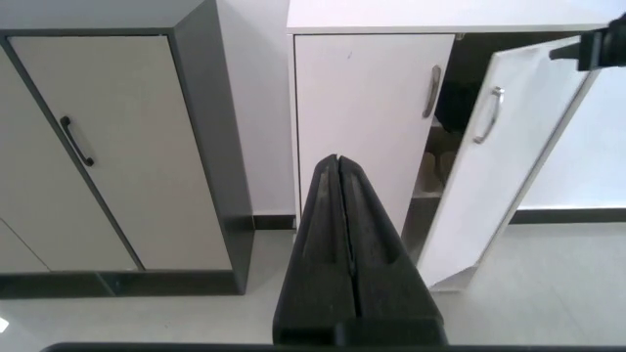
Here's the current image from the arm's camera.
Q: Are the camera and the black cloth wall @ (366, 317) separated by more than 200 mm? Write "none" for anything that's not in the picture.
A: none
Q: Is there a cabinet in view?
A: Yes
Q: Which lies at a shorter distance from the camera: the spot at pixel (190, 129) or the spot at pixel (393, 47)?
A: spot at pixel (393, 47)
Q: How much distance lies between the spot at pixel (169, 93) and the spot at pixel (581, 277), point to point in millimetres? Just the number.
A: 1303
